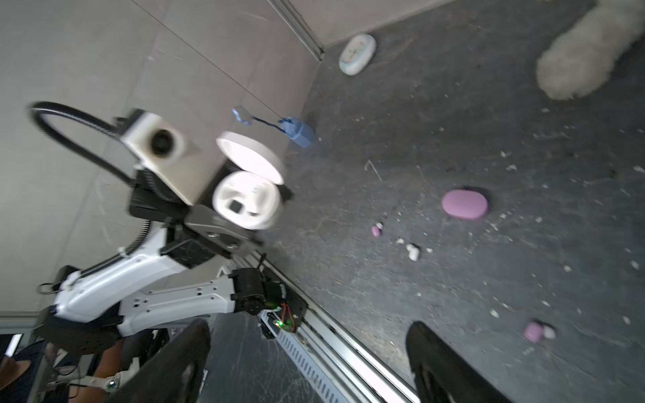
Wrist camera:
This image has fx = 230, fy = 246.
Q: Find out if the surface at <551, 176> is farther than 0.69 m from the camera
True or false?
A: False.
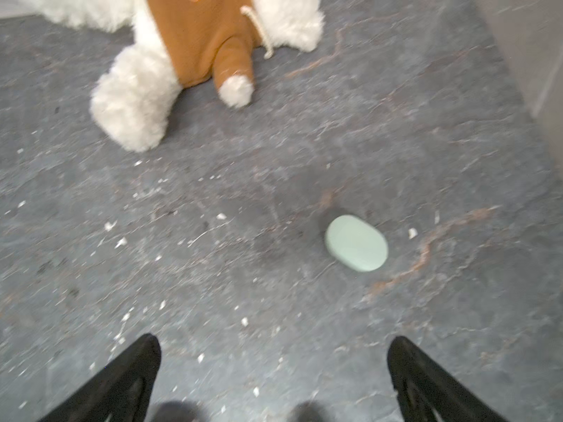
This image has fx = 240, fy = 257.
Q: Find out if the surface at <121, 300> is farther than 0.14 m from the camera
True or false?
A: True.
